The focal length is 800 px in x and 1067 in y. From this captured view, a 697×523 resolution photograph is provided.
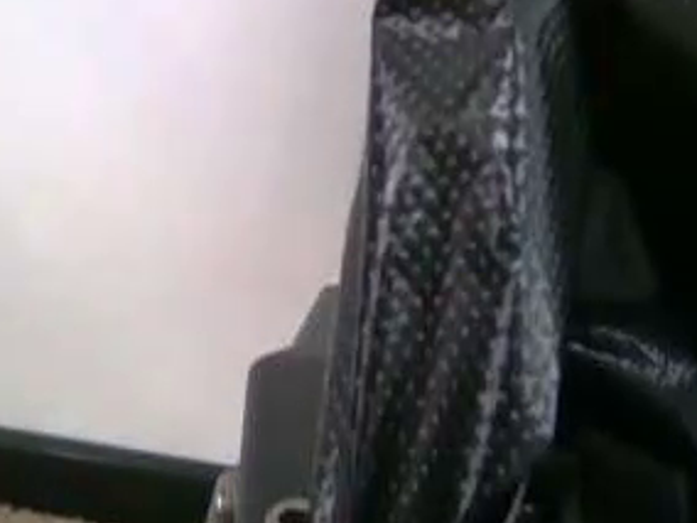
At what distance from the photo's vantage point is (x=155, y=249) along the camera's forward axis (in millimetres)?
501

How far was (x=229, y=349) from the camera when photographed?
1.763 ft

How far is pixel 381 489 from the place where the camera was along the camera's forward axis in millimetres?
91

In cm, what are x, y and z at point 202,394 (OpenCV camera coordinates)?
(-10.2, 7.0, 54.7)

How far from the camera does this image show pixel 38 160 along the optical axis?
18.33 inches

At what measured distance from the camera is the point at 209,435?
558 millimetres

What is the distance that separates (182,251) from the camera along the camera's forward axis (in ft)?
1.652

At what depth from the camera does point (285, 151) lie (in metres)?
0.480

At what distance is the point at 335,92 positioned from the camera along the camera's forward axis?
18.33 inches

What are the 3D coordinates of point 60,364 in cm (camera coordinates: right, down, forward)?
(-19.7, 5.3, 52.6)

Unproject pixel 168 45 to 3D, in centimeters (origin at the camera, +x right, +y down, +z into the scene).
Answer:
(-10.1, -8.9, 44.3)

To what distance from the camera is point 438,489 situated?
0.089 metres
